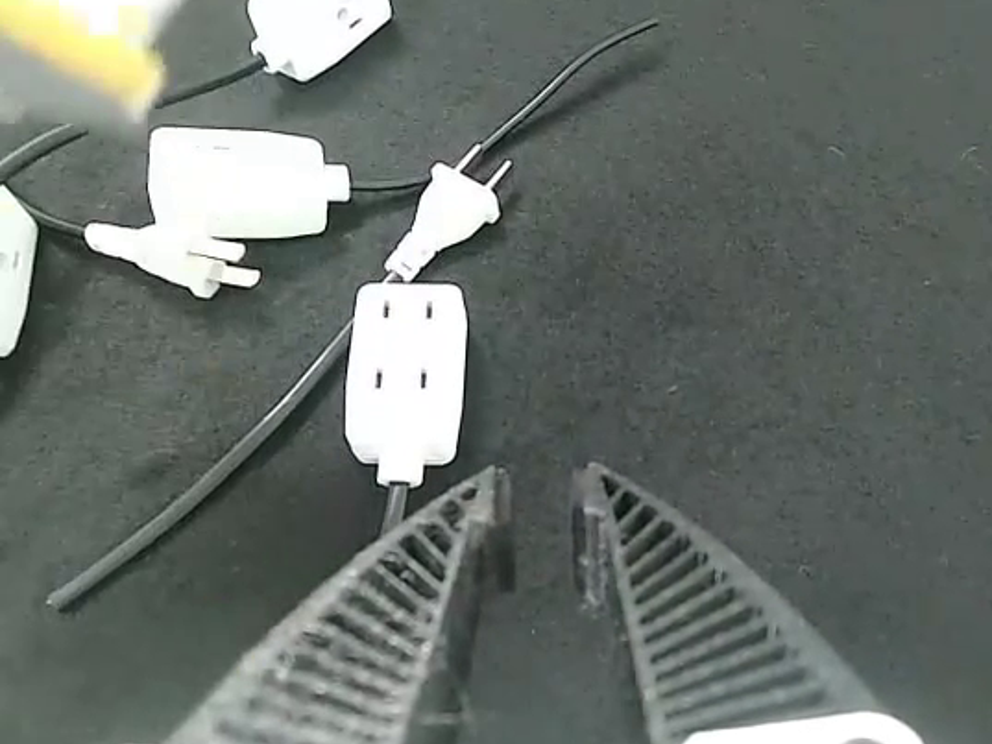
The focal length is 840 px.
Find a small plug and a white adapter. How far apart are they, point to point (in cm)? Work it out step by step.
Small plug: pixel (194, 261), depth: about 24.3 cm
White adapter: pixel (403, 384), depth: about 22.2 cm
Offset in the image plane: about 7.3 cm
Depth offset = 24.3 - 22.2 = 2.1 cm
Total distance = sqrt(offset in the image plane^2 + depth offset^2) = sqrt(7.3^2 + 2.1^2) = 7.6 cm
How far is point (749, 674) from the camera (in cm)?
8.8
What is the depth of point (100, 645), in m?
0.207
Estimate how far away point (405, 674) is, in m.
0.090
